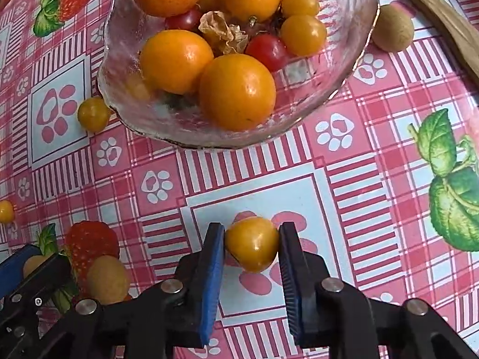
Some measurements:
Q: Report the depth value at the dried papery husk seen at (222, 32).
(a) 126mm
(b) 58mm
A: a
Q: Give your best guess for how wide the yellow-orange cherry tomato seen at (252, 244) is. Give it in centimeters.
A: 2.3cm
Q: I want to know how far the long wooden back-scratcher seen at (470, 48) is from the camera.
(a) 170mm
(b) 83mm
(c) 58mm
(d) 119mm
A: d
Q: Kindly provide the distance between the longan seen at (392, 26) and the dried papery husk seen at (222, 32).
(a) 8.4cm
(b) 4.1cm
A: a
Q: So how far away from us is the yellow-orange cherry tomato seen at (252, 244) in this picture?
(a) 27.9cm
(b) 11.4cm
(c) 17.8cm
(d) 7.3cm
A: b
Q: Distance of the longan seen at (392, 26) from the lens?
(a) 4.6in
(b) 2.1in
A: a
